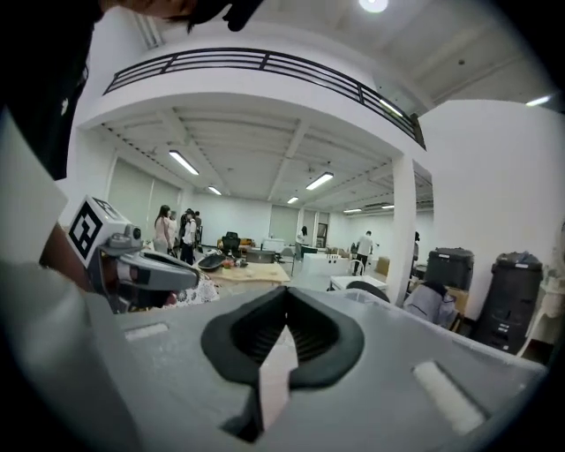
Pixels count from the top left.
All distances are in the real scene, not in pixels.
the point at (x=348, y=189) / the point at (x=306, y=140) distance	2.14 m
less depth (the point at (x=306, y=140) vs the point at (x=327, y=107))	the point at (x=327, y=107)
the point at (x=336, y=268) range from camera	4.34 m
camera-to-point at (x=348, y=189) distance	3.57 m
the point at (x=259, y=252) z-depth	3.59 m
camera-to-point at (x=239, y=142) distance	2.20 m
